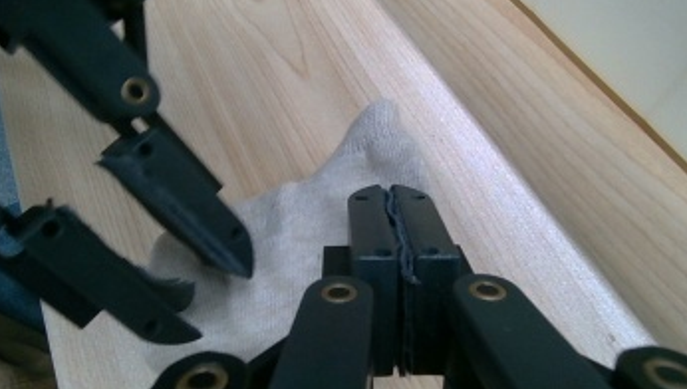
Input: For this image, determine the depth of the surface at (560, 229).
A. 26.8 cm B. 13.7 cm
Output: B.
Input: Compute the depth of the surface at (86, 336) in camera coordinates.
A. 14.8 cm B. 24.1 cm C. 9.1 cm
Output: A.
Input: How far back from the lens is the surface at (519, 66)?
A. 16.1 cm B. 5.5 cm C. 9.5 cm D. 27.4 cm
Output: A.
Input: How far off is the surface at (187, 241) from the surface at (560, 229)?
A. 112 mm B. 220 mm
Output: A.
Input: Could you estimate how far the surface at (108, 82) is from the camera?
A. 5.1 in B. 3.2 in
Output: B.
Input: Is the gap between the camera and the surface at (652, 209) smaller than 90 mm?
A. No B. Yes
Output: A.
